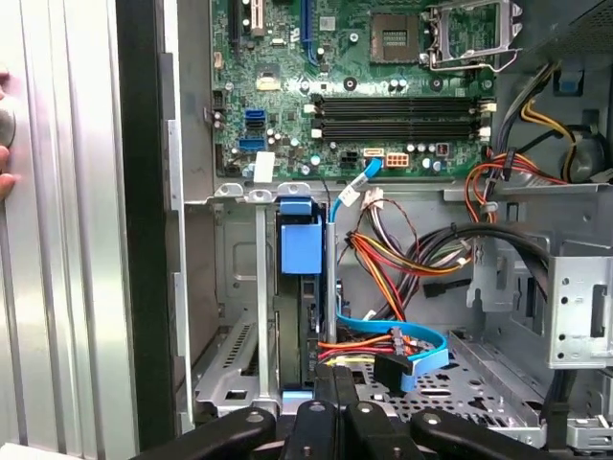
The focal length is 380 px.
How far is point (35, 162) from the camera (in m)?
0.354
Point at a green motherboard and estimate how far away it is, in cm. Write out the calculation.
Pixel: (324, 83)
Edges: (214, 90), (493, 90)
Apparent span = 493 − 214 = 279 px
Real span ≈ 24.0 cm
Distance = focal length × real span / apparent span = 380 × 24.0 / 279 = 32.7 cm
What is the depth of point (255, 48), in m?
0.322
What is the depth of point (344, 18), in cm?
32.0
